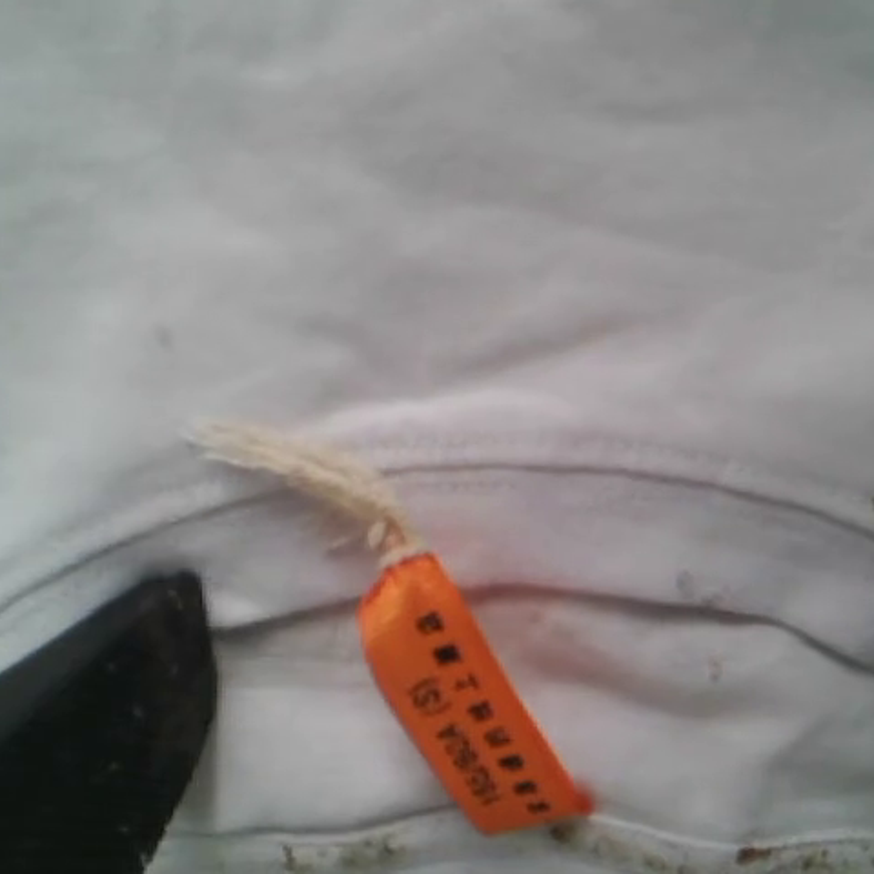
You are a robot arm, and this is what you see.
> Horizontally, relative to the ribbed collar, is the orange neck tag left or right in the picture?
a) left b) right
a
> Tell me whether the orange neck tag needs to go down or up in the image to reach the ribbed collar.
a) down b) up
b
